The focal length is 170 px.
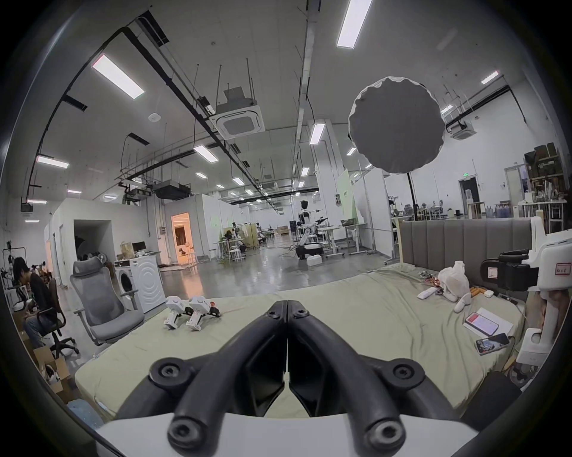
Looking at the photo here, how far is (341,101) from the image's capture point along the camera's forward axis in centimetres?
469.8

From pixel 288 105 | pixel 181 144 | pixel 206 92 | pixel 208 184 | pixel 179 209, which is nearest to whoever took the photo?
pixel 206 92

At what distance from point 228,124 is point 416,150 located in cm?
337.6

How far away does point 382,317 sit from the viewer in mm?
616

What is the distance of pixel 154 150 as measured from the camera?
17.344ft

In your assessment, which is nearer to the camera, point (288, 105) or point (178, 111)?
point (178, 111)

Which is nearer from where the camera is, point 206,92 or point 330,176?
point 206,92

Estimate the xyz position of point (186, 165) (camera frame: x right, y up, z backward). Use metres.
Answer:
(-4.750, 3.031, -6.811)

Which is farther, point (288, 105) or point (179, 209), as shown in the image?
point (179, 209)

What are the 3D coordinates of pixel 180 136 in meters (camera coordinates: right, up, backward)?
(-4.086, 3.583, -5.034)

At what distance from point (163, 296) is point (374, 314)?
9.831 ft

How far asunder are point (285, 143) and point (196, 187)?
15.770 feet

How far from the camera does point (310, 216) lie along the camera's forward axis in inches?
178.60

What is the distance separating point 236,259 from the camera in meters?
5.805

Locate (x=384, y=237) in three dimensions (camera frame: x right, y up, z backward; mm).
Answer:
(1899, -162, -2915)

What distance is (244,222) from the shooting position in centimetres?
776.7

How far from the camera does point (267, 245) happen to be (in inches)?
294.89

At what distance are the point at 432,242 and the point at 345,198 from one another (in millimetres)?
3763

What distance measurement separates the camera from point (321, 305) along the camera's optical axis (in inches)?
35.12

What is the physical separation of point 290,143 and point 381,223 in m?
6.025

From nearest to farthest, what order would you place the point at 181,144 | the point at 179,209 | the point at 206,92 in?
the point at 206,92 → the point at 181,144 → the point at 179,209

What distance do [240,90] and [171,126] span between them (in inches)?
111.97

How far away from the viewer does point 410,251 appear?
3.591 ft
